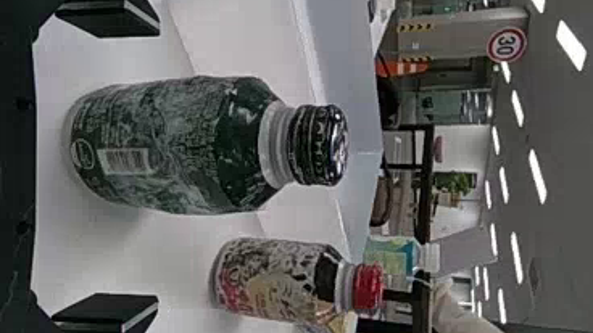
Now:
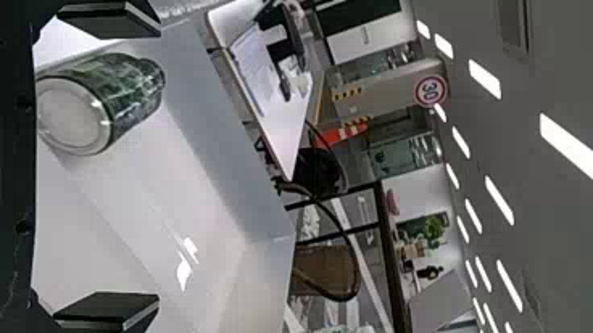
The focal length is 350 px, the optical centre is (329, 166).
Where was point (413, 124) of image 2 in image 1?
[471, 77]
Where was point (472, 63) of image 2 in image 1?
[562, 24]
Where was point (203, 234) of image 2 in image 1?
hidden
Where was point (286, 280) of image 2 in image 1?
[373, 186]
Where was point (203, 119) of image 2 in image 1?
[335, 24]
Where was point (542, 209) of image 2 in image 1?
[579, 196]
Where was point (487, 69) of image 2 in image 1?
[576, 35]
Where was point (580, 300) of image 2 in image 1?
[584, 289]
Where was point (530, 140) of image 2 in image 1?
out of view
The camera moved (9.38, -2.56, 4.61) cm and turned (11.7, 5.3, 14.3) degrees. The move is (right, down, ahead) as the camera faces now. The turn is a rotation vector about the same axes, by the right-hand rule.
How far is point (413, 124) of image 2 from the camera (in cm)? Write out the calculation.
In image 1: (471, 77)
Lens distortion: small
Without the rotation = (471, 77) rotated by (-11.7, -5.3, -14.3) degrees = (414, 125)
Parallax in x = 414 - 413 = 1 px, too small to triangulate
Depth by eye ≈ 905.7 cm
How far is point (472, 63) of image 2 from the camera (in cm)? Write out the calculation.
In image 1: (562, 24)
Lens distortion: small
Without the rotation = (562, 24) rotated by (-11.7, -5.3, -14.3) degrees = (476, 64)
Parallax in x = 476 - 472 = 4 px, too small to triangulate
Depth by eye ≈ 562.3 cm
